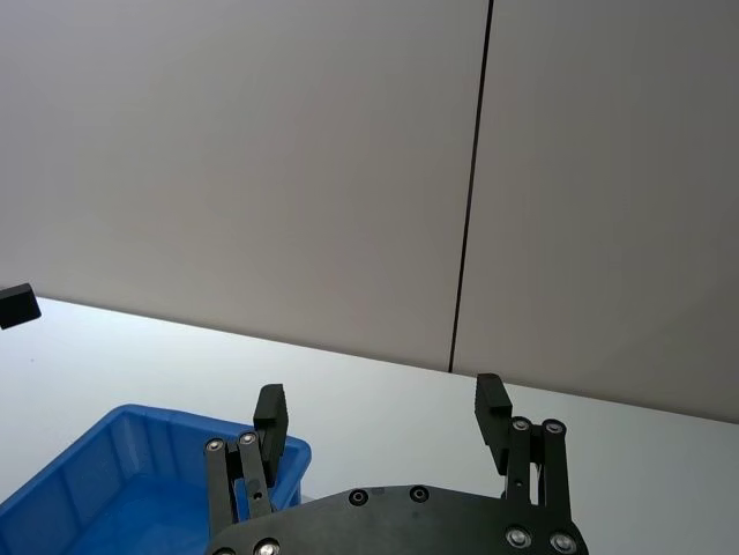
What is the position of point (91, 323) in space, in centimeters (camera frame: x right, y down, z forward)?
(-38.5, 6.3, 63.0)

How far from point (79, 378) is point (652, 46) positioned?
0.678m

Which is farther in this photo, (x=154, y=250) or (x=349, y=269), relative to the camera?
(x=154, y=250)

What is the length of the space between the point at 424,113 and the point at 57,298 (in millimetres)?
631

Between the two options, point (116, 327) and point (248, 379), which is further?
point (116, 327)

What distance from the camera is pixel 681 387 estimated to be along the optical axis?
502 millimetres

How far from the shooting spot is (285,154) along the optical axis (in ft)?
1.735

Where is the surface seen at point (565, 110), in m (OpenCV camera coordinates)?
(0.189, -0.160, 0.431)

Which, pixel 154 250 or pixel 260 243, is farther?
pixel 154 250

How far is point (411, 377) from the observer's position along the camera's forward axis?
53.3cm

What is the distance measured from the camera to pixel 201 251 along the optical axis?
23.93 inches

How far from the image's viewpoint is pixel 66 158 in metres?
0.607

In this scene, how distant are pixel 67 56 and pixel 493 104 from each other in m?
0.509

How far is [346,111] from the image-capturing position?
0.492 meters

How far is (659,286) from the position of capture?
46.6 cm

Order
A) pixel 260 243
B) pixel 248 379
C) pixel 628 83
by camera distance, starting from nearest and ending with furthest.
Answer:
pixel 628 83
pixel 248 379
pixel 260 243

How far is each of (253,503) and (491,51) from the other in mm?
441

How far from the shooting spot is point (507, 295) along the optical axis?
20.50 inches

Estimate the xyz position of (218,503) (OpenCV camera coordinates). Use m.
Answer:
(-0.042, 0.064, 0.128)

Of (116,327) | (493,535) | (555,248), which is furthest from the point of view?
(116,327)

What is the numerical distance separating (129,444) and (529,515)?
379 mm

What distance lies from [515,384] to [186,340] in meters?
0.426

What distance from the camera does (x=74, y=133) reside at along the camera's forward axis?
23.11 inches
